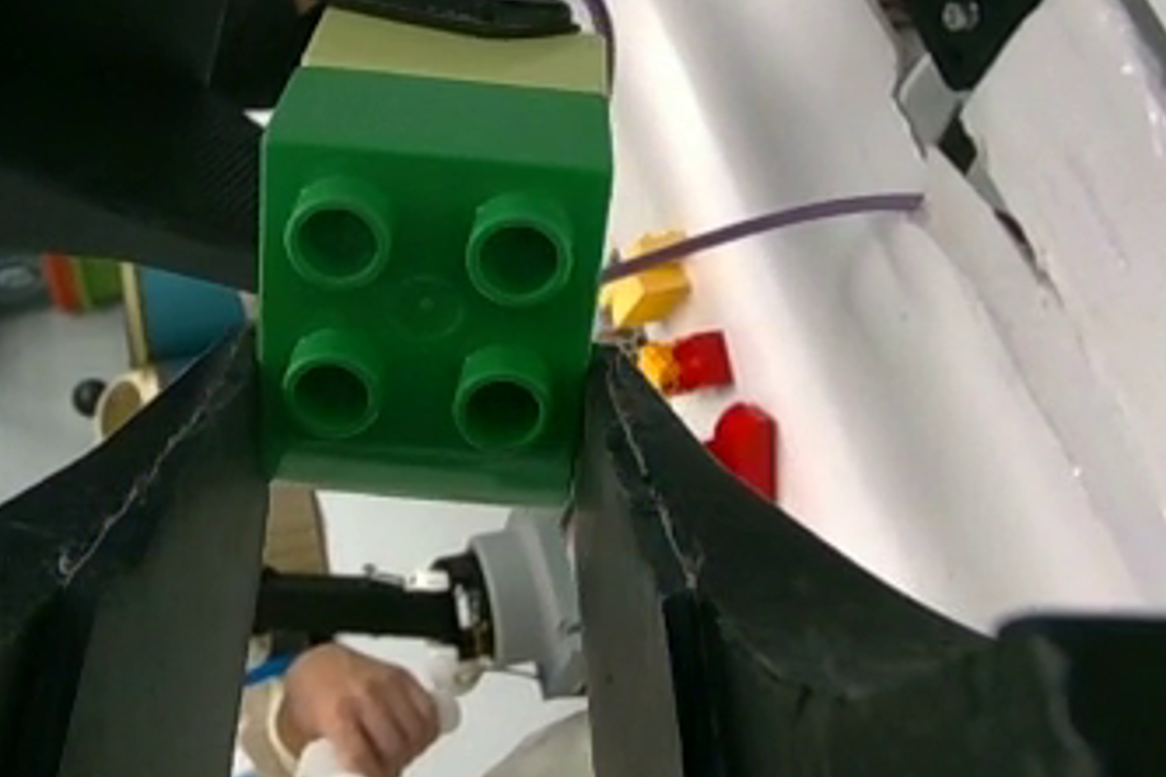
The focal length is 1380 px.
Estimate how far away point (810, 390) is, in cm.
70.2
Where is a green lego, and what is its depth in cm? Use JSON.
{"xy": [435, 166], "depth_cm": 13.0}
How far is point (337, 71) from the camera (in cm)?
14.5
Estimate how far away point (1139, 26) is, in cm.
42.6
